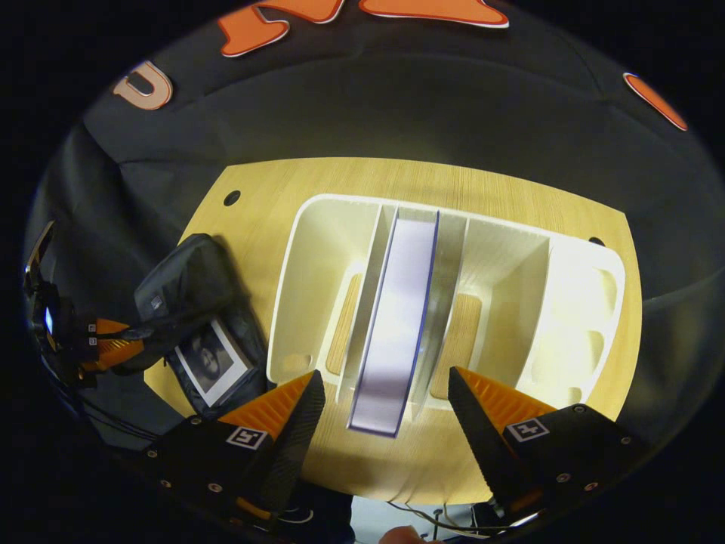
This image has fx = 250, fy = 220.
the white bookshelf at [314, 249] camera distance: 28.0 cm
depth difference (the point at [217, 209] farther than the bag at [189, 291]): 17.8 cm
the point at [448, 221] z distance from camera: 19.2 cm
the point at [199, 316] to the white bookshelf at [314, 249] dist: 27.5 cm
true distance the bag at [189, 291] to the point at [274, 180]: 34.2 cm
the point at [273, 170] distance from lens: 53.1 cm
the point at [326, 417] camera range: 31.1 cm
